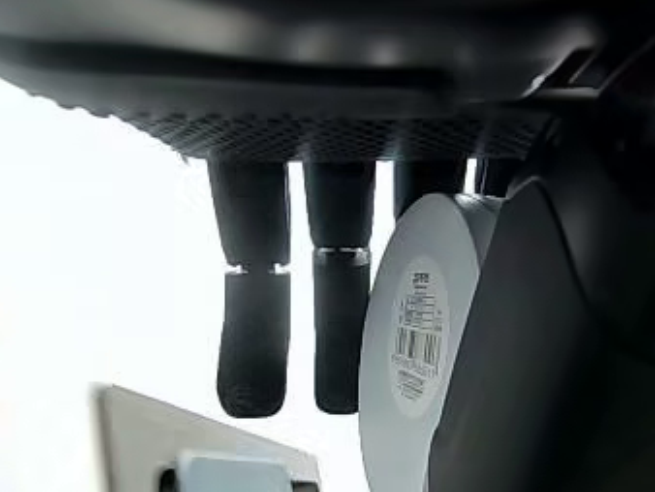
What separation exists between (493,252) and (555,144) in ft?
0.052

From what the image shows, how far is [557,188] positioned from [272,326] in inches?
3.79

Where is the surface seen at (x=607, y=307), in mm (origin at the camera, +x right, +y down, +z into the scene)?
(29, 6, 59)

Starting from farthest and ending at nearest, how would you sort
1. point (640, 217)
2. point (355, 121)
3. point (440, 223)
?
point (440, 223), point (355, 121), point (640, 217)

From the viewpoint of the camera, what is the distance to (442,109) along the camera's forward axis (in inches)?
2.80

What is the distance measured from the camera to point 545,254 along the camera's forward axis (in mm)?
65

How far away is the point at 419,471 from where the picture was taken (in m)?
0.113

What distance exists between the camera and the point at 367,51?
0.061 metres

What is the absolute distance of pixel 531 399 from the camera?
0.068 metres

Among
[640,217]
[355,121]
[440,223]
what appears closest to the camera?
[640,217]

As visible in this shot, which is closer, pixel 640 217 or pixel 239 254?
pixel 640 217

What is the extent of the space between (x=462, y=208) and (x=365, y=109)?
3.6cm

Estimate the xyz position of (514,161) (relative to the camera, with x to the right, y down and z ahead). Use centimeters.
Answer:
(3.1, -1.4, 9.6)

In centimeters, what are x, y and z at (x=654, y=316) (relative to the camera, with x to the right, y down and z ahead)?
(3.4, 0.7, 5.7)

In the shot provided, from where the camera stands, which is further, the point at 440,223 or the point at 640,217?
the point at 440,223

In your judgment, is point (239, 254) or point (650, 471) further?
point (239, 254)

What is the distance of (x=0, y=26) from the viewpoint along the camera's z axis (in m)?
0.063

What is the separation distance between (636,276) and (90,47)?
62 mm

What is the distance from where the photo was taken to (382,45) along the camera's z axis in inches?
2.38

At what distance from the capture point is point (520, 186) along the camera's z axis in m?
0.070

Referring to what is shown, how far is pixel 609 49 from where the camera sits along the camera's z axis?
0.057m

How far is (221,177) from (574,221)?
0.263ft
